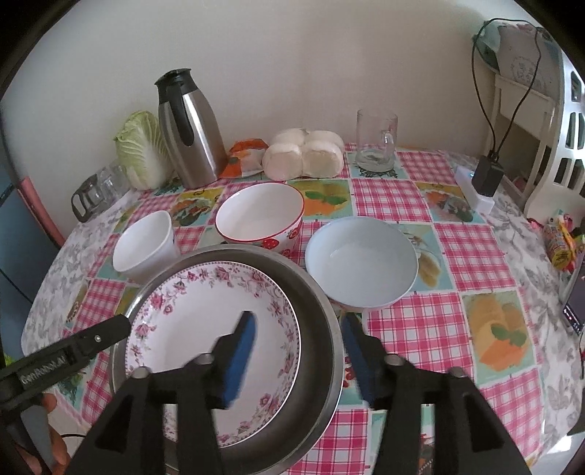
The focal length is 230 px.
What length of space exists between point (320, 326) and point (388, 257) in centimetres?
11.6

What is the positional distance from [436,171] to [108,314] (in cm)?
68.2

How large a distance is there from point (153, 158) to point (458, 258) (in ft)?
2.093

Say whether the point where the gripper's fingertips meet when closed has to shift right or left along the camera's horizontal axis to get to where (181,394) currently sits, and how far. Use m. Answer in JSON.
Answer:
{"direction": "left", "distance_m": 0.038}

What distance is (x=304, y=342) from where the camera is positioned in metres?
0.165

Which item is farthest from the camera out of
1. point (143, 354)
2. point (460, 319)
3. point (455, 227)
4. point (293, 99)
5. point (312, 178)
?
point (293, 99)

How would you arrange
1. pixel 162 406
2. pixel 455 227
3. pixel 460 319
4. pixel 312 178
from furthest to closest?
pixel 312 178
pixel 455 227
pixel 460 319
pixel 162 406

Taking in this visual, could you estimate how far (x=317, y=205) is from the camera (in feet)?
1.141

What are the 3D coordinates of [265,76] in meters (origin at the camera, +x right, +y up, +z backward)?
(-0.075, 0.439, -0.409)

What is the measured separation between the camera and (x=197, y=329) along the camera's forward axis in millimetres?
207

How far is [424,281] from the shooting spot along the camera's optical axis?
242 mm

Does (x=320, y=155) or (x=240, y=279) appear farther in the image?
(x=320, y=155)

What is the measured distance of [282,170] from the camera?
38.9 cm

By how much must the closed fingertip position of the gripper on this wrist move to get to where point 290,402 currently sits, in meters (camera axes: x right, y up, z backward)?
(-0.005, -0.066, -0.005)

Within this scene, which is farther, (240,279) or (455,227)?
(455,227)

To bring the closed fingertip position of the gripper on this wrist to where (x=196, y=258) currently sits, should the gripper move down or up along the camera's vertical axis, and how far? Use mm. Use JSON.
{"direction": "up", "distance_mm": 36}

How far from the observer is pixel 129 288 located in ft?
0.947

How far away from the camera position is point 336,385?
13.5cm

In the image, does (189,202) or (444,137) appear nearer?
(189,202)

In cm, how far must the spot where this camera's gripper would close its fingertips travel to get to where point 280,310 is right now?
6.4

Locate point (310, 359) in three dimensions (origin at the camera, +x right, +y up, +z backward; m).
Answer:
(0.011, -0.076, -0.156)

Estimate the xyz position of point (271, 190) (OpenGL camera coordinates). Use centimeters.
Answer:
(-3.5, 9.3, -30.0)

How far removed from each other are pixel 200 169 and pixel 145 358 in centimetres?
38.8

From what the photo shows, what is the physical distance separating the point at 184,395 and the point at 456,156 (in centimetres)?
66.7

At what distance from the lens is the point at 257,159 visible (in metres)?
0.424

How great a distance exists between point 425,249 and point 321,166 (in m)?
0.227

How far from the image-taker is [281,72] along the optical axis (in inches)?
15.77
